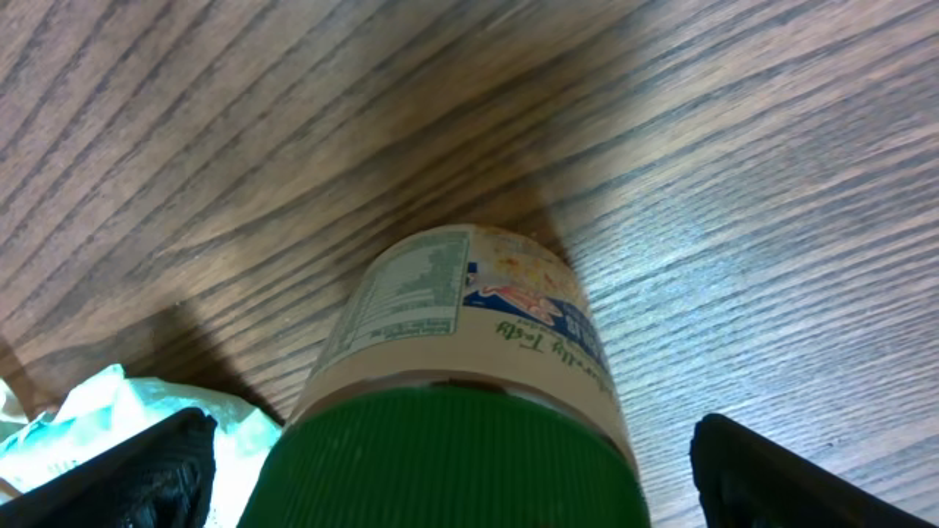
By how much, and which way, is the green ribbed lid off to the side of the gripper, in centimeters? left by 0.3
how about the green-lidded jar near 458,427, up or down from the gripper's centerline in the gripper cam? up
